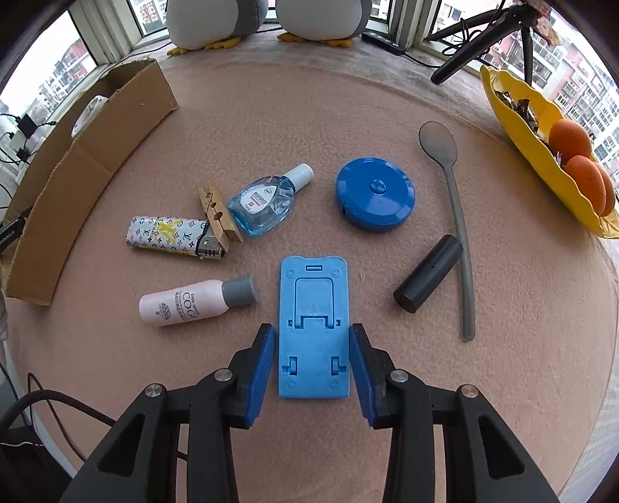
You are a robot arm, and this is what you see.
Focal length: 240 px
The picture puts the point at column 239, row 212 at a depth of 0.128 m.
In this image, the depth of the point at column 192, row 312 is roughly 0.114 m.
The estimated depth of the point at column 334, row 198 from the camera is 0.147 m.
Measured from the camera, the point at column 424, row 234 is 0.141 m away.
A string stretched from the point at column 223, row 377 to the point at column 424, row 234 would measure 0.137 m.
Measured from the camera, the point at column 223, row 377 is 0.075 m away.
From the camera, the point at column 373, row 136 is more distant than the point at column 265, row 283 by 0.027 m.
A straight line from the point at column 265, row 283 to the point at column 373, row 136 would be 0.136 m long.
